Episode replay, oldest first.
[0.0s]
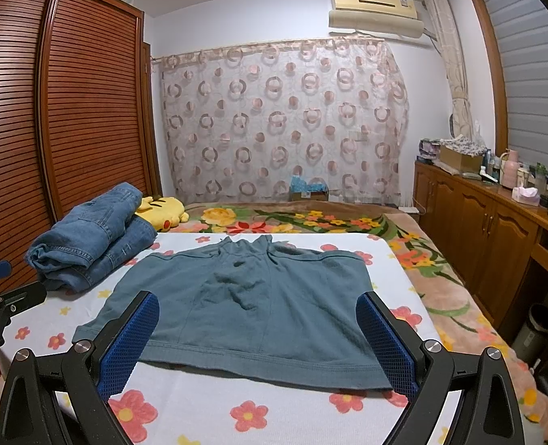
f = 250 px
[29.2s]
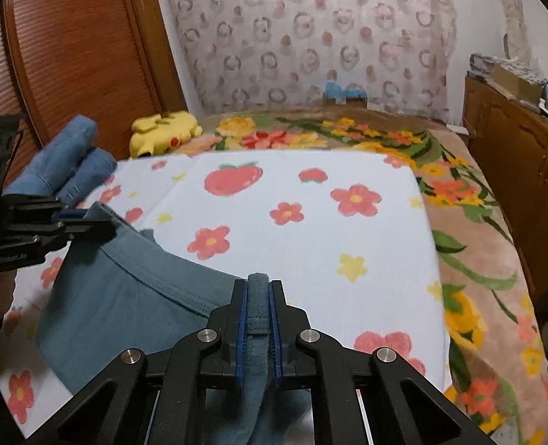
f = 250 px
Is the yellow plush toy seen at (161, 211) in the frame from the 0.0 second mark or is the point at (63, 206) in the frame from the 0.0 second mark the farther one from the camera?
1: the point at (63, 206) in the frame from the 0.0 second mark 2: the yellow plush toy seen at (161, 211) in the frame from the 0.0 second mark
2: the yellow plush toy seen at (161, 211) in the frame from the 0.0 second mark
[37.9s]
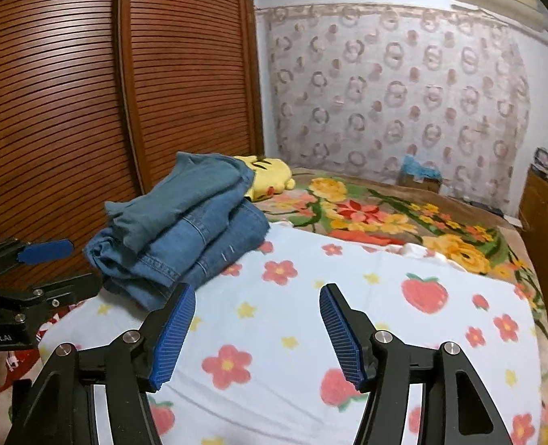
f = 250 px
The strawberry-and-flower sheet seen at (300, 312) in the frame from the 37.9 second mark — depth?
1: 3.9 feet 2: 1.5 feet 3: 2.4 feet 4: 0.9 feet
4: 0.9 feet
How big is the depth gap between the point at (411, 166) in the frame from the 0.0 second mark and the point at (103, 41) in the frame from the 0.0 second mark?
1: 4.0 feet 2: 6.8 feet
1: 4.0 feet
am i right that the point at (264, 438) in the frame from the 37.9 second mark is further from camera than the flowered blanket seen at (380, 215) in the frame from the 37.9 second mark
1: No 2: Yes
1: No
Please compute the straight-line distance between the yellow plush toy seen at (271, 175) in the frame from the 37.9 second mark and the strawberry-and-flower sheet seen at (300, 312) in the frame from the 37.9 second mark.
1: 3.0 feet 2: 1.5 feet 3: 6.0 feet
1: 3.0 feet
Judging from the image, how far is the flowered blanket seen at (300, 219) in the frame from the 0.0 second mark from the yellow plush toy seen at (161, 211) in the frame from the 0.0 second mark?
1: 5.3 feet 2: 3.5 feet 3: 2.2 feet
3: 2.2 feet
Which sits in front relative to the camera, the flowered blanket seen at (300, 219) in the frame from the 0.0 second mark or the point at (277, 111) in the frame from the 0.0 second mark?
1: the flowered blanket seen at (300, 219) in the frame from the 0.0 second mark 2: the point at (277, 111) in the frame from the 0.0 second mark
1: the flowered blanket seen at (300, 219) in the frame from the 0.0 second mark
